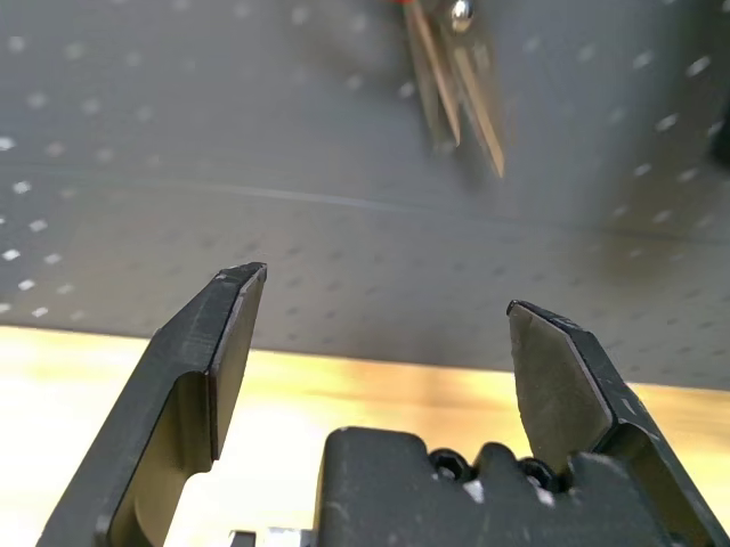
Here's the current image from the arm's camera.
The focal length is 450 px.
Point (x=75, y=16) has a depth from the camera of 7.2 inches.
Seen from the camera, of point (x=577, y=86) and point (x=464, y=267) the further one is point (x=464, y=267).
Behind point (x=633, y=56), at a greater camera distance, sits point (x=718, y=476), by 2.2 inches.
